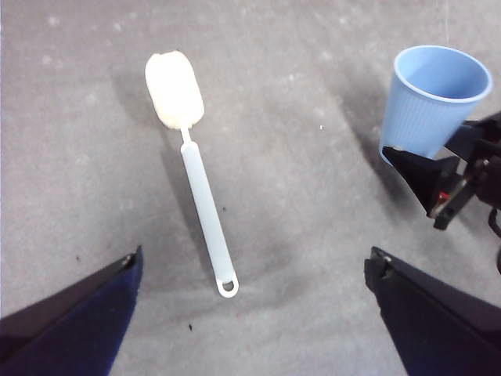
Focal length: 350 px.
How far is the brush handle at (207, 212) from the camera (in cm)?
36.5
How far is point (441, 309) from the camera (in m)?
0.079
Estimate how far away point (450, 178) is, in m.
0.325
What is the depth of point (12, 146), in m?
0.380
